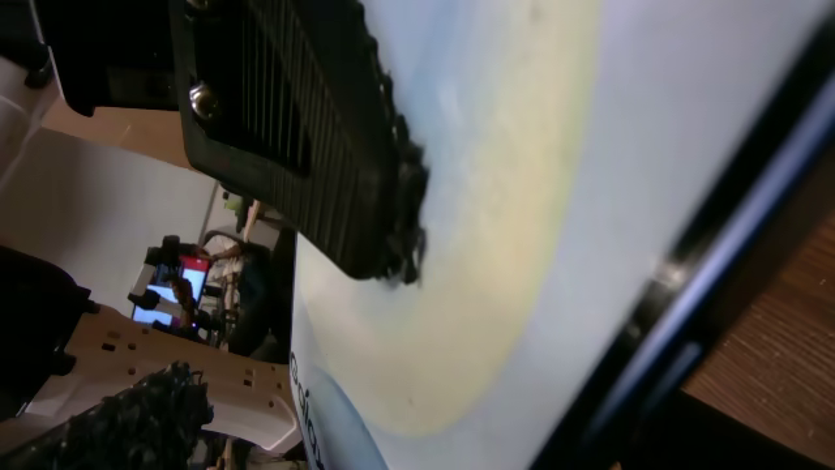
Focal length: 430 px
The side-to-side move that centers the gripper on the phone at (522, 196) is 1.2 cm to the right.
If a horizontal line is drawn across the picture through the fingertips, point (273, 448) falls below it.
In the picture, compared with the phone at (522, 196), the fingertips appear lower.
